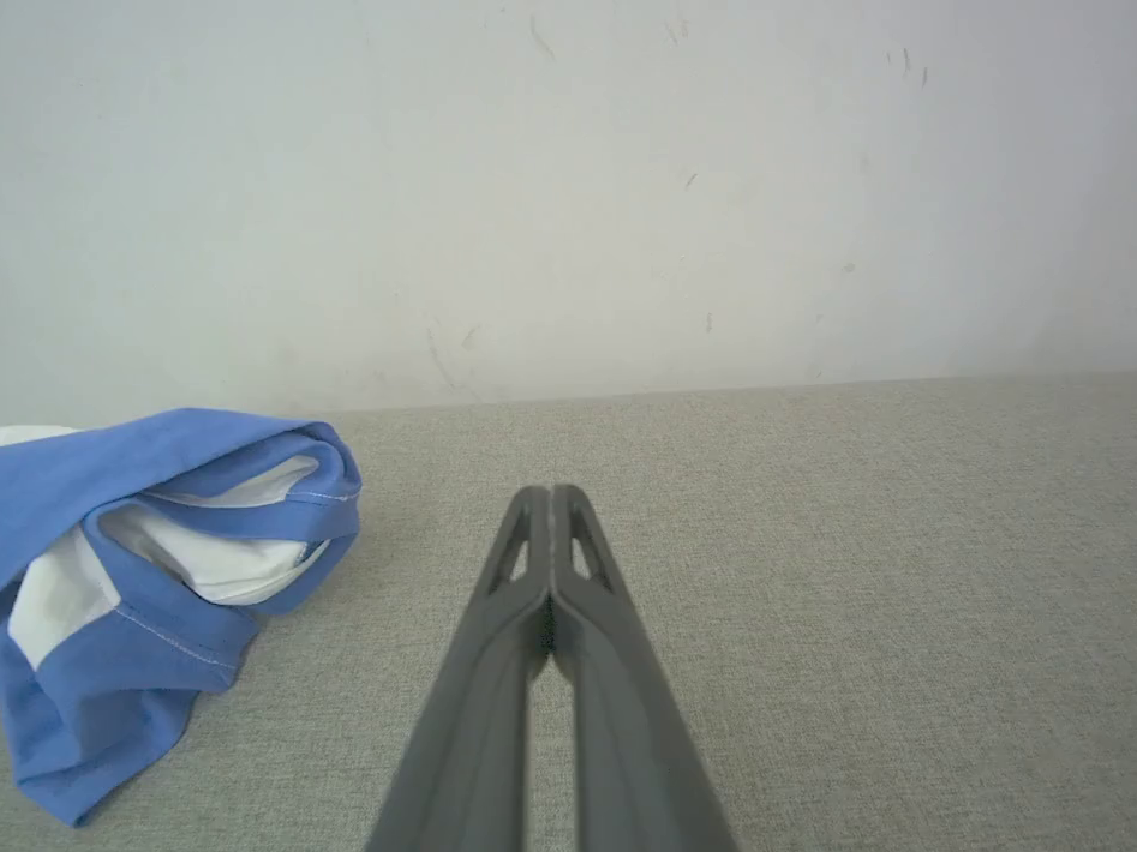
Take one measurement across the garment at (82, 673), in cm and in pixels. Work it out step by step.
Physical span ≈ 14.1 cm
Opposite edges: (82, 432), (82, 820)
Span in the image = 820 − 432 = 388 px
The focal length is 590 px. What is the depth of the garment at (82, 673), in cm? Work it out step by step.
Distance = focal length × physical span / span in the image = 590 × 14.1 / 388 = 21.4 cm
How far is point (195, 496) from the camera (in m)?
0.232
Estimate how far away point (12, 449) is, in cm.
23.4
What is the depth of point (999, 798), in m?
0.188
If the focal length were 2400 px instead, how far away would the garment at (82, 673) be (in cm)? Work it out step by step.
Distance = focal length × physical span / span in the image = 2400 × 14.1 / 388 = 87.2 cm
